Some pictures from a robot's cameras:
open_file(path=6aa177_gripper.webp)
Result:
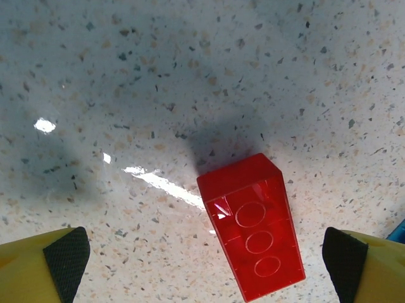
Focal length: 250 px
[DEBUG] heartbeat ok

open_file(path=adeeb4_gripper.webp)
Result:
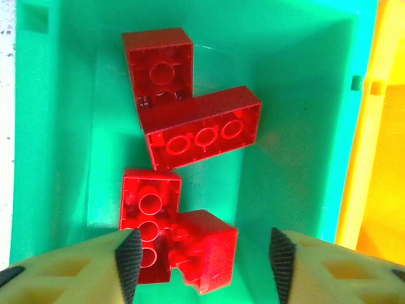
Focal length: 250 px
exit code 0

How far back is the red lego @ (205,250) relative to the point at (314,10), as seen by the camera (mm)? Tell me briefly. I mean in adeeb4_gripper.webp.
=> Around 37 millimeters deeper.
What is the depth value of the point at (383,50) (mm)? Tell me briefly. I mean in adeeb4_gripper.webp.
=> That's 98 millimeters.
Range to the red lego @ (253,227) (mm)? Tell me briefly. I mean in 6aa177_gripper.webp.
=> 102 millimeters.
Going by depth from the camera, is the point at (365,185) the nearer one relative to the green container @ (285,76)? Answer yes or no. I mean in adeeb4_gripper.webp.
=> Yes
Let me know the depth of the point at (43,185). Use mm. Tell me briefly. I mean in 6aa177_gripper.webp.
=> Roughly 102 millimeters from the viewpoint.
